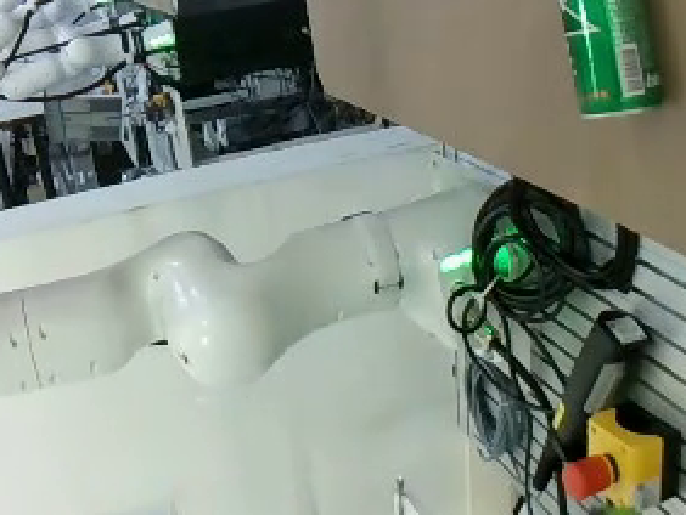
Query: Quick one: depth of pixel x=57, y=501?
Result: 1.225 m.
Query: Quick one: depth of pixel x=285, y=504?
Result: 1.305 m.
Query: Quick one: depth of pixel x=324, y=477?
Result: 1.311 m.
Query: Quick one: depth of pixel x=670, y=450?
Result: 0.718 m.
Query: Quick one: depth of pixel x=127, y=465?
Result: 1.231 m.
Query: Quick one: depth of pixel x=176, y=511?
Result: 1.278 m.
